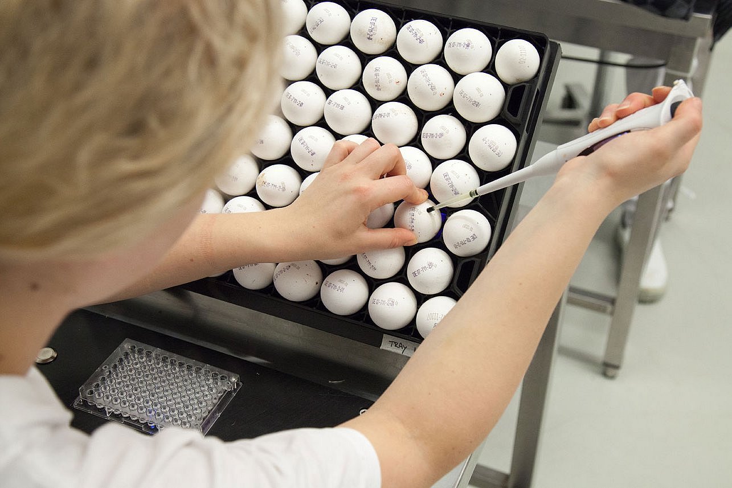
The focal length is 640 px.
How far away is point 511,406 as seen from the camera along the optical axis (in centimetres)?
160

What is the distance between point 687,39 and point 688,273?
947mm

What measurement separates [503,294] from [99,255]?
0.36 m

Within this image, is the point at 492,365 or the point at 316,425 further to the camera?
the point at 316,425

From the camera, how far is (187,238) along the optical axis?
0.76 meters

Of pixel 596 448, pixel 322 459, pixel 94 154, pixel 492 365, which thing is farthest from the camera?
pixel 596 448

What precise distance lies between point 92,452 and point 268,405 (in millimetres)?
322

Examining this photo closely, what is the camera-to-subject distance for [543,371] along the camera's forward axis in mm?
1001

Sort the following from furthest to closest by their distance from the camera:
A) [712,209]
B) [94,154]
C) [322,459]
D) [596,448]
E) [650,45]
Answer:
1. [712,209]
2. [596,448]
3. [650,45]
4. [322,459]
5. [94,154]

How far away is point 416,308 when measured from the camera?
777 mm

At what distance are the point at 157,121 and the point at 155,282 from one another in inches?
17.9

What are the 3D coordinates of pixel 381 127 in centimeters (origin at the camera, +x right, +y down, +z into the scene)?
(2, -15, 84)

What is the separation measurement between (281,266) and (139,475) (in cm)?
38

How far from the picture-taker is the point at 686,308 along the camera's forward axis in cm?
178

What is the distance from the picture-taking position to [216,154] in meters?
0.40

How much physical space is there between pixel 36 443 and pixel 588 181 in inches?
20.9

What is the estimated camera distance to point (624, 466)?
4.85 feet

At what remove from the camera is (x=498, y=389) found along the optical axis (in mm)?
591

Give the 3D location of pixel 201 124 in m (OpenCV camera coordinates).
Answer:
(-0.10, -0.07, 0.38)

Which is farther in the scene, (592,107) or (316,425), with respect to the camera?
(592,107)

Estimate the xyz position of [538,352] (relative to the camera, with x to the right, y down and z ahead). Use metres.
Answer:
(0.26, 0.17, 0.98)

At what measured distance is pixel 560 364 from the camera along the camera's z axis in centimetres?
168

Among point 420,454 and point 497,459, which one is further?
point 497,459
